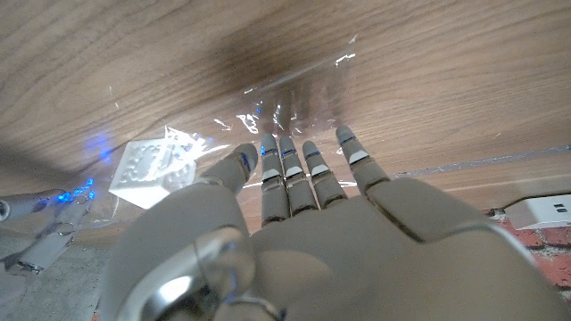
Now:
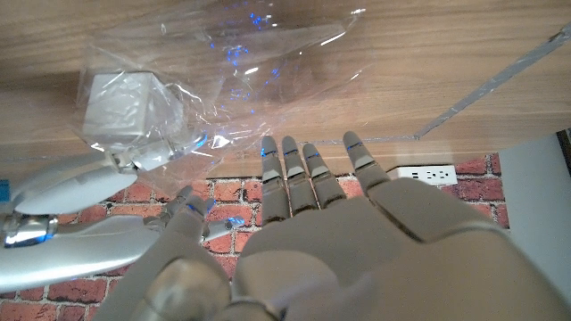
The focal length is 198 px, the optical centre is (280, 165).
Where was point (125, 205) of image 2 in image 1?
hidden
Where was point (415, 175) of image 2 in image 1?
[560, 207]
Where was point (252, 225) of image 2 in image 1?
hidden
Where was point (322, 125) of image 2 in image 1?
[433, 145]
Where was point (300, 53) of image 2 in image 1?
moved
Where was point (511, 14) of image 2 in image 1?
out of view
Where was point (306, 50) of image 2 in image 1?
moved
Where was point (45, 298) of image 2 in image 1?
out of view
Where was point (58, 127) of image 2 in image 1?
hidden
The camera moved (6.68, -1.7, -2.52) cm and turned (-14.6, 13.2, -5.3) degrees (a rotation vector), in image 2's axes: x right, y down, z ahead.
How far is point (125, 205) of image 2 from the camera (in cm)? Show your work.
In image 1: hidden, so can't triangulate
Depth ~ 65.2 cm
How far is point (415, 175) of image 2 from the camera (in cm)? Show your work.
In image 1: (560, 207)
Lens distortion: small
Without the rotation = (560, 207) rotated by (14.6, -13.2, 5.3) degrees = (449, 170)
Shift in x = 449 - 415 = 34 px
Pixels from centre = 449 - 280 = 169 px
Depth = (focal length * move right - pixels from centre * move ahead) / shift = (198 * 6.68 - 169 * (-2.52)) / 34 = (1322.64 - (-425.88)) / 34 = 1748.52 / 34 = 51.4 cm
